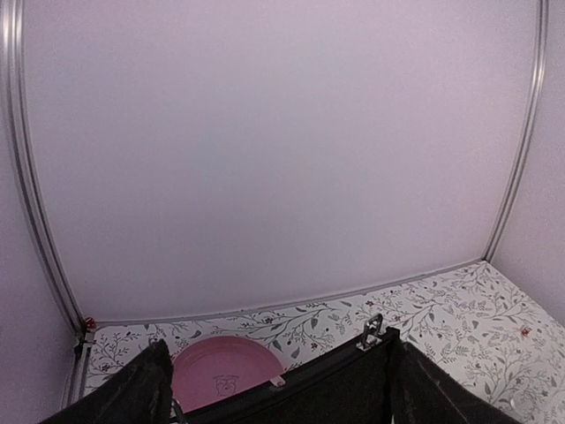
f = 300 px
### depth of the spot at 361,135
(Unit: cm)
54.3 cm from the camera.

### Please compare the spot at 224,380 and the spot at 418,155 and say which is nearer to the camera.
The spot at 224,380 is closest.

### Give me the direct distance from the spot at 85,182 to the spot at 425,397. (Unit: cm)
Close to 52.9 cm.

